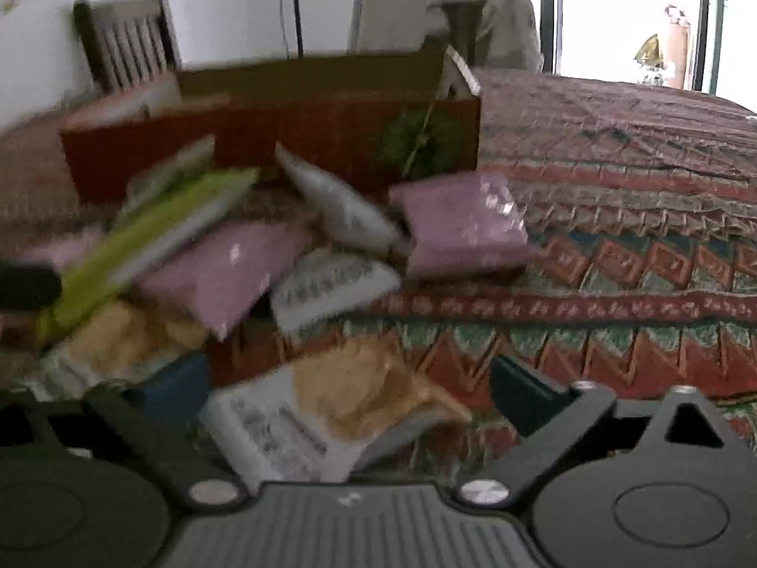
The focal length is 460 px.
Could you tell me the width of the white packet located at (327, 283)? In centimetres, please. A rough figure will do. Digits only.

3

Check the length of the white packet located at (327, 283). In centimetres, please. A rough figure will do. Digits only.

6

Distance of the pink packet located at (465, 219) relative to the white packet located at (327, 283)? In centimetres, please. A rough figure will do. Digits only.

8

